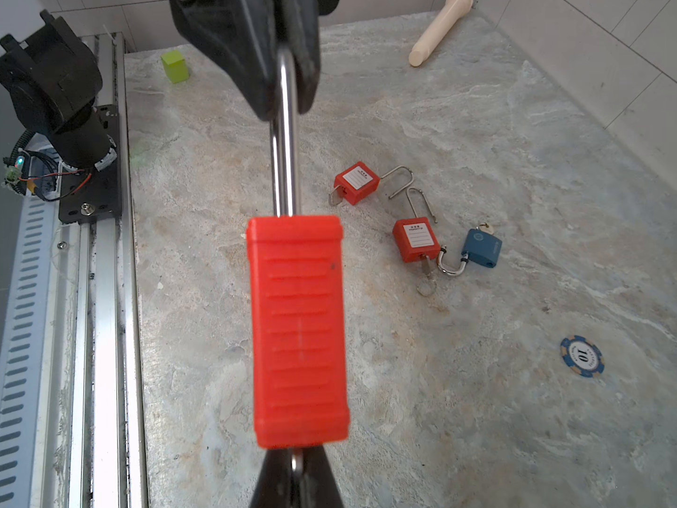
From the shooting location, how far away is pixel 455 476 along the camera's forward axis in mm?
291

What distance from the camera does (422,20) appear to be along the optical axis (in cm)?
69.2

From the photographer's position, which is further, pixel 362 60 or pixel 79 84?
pixel 362 60

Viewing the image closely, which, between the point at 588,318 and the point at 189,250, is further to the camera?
the point at 588,318

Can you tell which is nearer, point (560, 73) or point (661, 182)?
point (661, 182)

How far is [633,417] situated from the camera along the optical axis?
34.8cm

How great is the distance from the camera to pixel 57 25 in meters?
0.279

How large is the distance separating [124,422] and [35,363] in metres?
0.108

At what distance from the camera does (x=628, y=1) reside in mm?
555

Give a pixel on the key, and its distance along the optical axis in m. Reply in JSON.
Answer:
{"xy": [295, 464], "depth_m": 0.075}

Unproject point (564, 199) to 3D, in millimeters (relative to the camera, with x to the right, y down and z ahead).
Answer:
(296, -66, 484)

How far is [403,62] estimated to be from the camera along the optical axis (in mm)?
607

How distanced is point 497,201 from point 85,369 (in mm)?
520

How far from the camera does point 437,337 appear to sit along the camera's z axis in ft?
1.156

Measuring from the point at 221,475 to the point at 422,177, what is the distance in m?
0.407

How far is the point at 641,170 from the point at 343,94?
442mm

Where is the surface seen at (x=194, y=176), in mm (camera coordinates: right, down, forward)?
(-199, -98, 410)

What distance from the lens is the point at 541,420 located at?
33.0 cm
